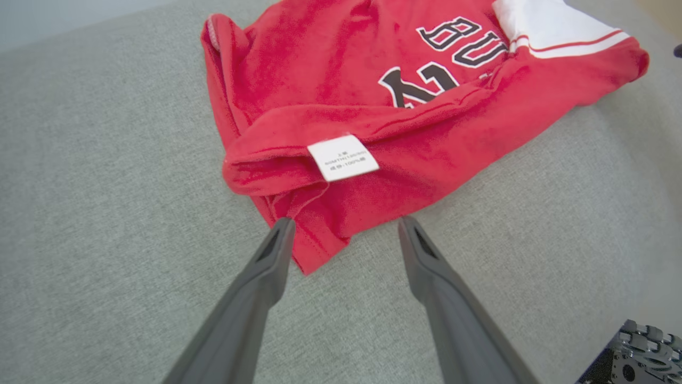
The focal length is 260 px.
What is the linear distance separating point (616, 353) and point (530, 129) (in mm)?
181

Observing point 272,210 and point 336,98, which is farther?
point 336,98

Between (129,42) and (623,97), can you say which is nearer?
(129,42)

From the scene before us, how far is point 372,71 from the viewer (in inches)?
8.13

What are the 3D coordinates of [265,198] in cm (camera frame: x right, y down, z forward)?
(-4.6, -0.4, 16.0)

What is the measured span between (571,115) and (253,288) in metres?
0.31

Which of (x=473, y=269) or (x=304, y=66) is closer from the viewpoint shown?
(x=473, y=269)

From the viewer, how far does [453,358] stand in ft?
0.20

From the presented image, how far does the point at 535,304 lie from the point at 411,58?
21.3 cm

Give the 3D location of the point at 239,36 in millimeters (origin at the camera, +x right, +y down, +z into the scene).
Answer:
(-75, -123, 188)

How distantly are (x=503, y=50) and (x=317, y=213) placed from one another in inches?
8.93

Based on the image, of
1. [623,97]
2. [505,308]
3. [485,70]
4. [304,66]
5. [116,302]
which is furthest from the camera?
[623,97]

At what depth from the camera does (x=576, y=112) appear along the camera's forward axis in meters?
0.24

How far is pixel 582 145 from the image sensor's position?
0.23 meters

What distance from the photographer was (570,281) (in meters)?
0.19

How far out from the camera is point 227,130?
0.18m

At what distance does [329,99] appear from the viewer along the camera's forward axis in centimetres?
19.3

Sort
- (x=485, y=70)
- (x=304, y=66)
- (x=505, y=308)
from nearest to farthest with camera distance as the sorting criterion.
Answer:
(x=505, y=308)
(x=304, y=66)
(x=485, y=70)

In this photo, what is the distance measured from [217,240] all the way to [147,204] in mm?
51

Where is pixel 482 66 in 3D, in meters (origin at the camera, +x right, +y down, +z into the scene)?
(0.122, -0.118, 0.221)

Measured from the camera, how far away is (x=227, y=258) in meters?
0.15

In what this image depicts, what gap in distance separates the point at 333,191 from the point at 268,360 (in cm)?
10.2

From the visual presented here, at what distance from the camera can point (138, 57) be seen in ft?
0.68
